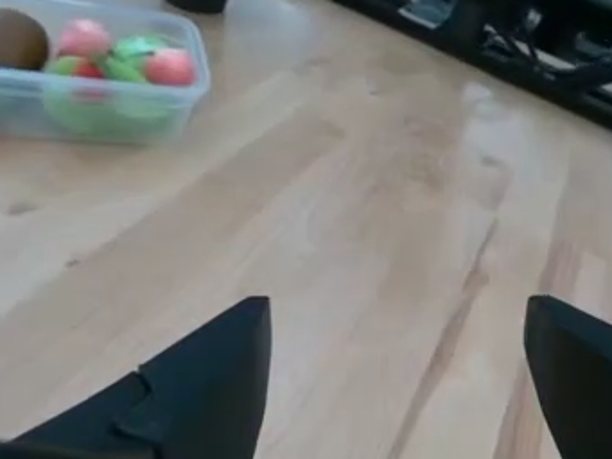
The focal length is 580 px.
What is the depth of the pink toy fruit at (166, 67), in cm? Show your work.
Actual size ≈ 3.2 cm
Endpoints: (144, 67), (192, 67)
Size in pixels = 192 - 144 = 48 px
Depth = focal length × actual size / size in pixels = 580 × 3.2 / 48 = 38.7 cm
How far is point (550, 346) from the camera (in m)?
0.096
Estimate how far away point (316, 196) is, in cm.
41.3
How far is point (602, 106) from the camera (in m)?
0.682
